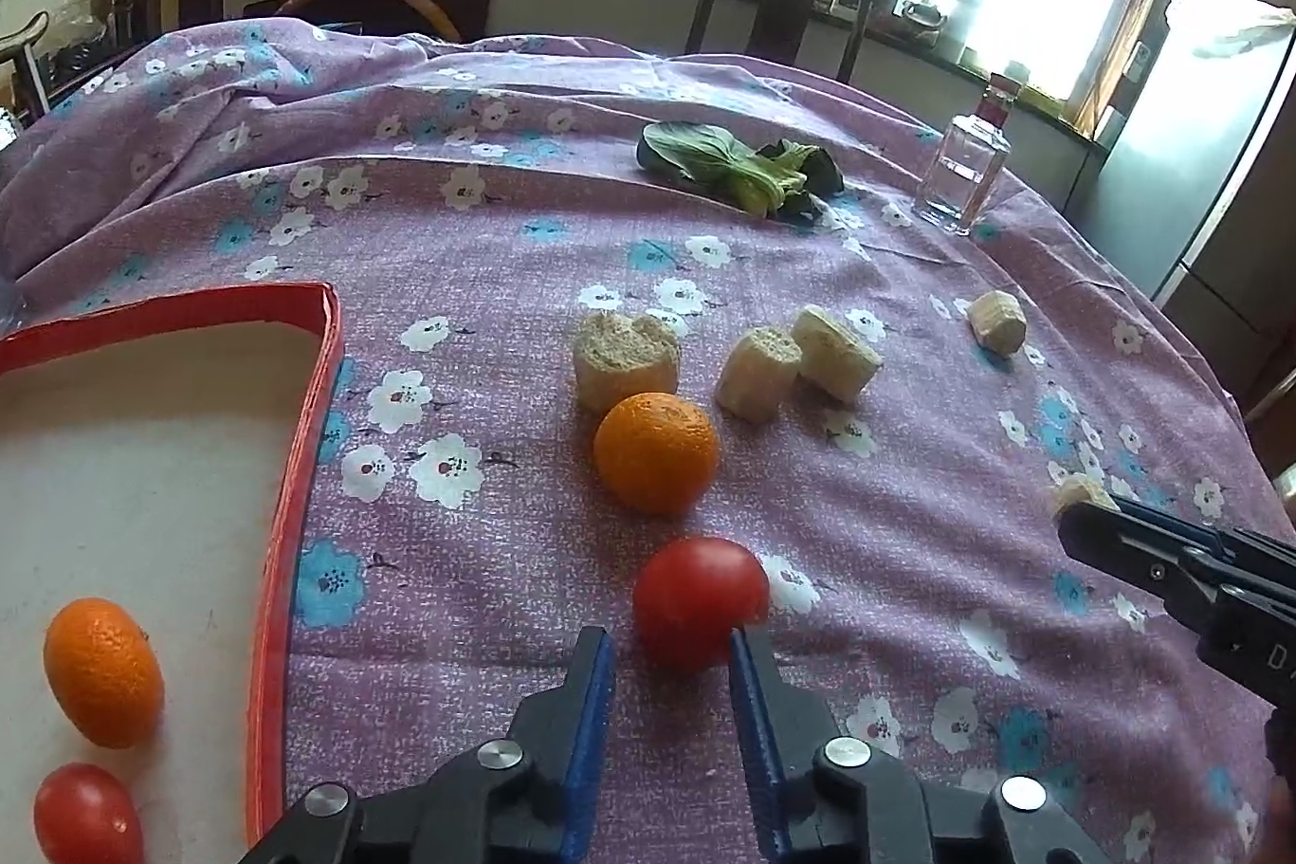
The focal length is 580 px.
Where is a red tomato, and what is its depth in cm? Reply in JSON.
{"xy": [698, 603], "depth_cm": 12.8}
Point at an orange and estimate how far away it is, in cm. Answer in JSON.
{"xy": [657, 451], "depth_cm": 15.5}
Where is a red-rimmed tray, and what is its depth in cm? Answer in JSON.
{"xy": [285, 511], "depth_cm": 11.4}
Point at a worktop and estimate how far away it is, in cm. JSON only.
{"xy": [492, 245], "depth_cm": 23.8}
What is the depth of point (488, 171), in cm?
25.9
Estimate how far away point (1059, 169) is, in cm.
126.1
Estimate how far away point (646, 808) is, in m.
0.122
